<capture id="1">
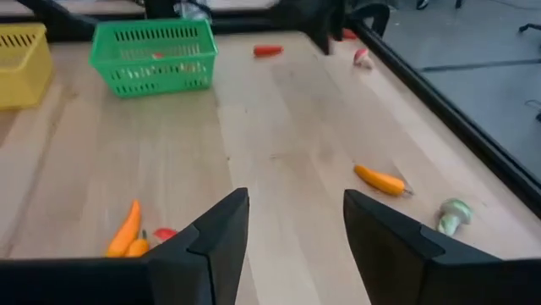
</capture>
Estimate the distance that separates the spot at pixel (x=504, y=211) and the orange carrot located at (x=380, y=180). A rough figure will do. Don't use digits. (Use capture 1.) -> One hundred thirty-six millimetres
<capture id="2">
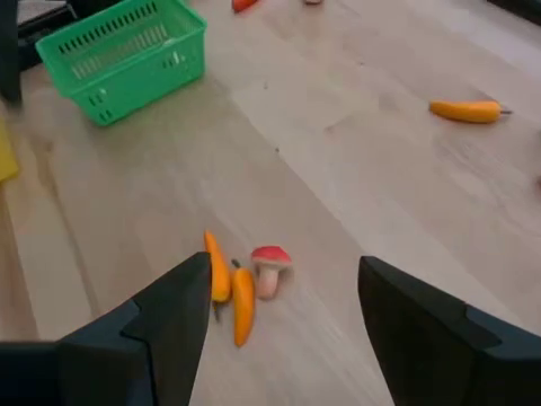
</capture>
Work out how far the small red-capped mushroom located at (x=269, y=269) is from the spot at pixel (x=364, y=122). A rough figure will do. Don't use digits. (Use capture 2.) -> One hundred sixty-eight millimetres
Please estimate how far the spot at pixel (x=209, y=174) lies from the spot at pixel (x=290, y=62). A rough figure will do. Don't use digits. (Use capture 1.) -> Two hundred sixty-four millimetres
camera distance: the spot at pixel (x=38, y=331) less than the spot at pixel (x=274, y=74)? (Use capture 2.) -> Yes
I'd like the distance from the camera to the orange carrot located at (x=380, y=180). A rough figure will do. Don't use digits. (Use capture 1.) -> Two hundred eighty-seven millimetres
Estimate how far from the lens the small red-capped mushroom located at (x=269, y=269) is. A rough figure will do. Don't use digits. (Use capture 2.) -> Two hundred fifty-one millimetres
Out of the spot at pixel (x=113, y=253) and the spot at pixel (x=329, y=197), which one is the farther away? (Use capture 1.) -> The spot at pixel (x=329, y=197)
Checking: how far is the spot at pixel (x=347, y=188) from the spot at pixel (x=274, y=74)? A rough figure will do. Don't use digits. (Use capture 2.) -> One hundred sixty-one millimetres
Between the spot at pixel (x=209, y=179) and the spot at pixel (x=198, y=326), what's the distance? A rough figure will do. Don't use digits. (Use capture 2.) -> Two hundred thirty-nine millimetres
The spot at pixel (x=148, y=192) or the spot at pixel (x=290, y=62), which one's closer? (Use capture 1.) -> The spot at pixel (x=148, y=192)
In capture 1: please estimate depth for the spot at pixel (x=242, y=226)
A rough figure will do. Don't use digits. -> Ninety-five millimetres
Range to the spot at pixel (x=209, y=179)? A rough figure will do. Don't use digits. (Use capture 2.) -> Three hundred eighteen millimetres
